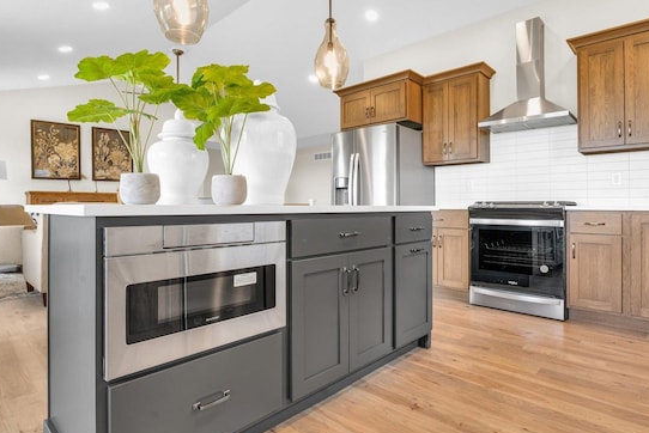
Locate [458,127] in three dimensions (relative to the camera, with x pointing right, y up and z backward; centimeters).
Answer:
(138, 92, -393)

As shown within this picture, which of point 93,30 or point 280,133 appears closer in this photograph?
point 280,133

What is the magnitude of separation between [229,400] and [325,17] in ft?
14.6

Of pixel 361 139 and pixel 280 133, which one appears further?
pixel 361 139

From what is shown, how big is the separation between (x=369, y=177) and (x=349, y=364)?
2.73 m

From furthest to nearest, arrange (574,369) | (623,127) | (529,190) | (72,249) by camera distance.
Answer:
1. (529,190)
2. (623,127)
3. (574,369)
4. (72,249)

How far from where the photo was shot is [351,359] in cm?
187

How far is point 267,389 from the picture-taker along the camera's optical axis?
1519 millimetres

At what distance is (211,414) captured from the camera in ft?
4.42

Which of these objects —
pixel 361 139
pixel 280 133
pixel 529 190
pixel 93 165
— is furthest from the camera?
pixel 93 165

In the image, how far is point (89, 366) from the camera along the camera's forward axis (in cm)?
114

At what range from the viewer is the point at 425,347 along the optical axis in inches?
98.2

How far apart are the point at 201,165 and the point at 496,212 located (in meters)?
2.70

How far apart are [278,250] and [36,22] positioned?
443 cm

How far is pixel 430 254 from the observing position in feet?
8.12

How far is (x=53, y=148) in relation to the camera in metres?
7.08

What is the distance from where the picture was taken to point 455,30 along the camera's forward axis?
13.8 ft

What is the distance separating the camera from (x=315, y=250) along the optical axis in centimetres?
168

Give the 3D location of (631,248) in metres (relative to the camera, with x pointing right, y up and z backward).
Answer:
(2.24, -0.23, -2.74)

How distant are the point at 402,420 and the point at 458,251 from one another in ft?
7.65

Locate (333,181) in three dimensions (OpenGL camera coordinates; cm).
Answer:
(12, 43, -471)

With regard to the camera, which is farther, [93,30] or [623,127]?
[93,30]

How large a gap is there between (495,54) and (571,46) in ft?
2.92
